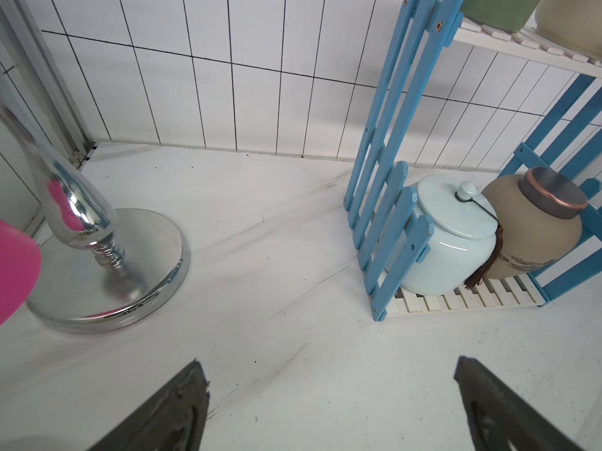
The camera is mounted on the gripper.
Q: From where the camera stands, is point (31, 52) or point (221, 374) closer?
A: Point (221, 374).
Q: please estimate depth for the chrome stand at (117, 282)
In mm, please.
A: Roughly 288mm.
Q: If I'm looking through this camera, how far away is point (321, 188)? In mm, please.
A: Roughly 456mm.
